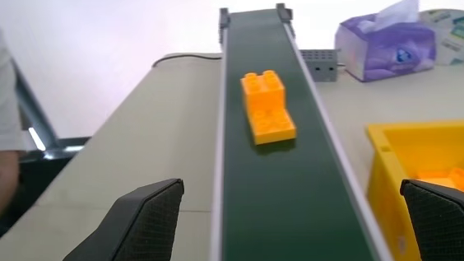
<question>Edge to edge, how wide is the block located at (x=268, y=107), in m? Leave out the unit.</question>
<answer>0.034</answer>
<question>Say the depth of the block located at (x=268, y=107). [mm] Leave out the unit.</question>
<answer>262</answer>
